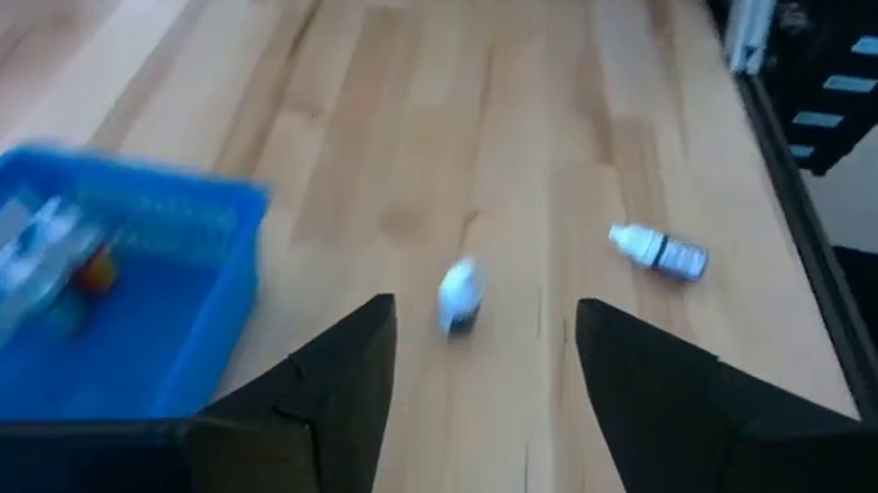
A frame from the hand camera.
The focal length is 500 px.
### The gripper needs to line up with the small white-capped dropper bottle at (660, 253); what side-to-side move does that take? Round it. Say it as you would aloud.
Right four inches.

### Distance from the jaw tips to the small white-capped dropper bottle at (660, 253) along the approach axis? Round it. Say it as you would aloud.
Five inches.

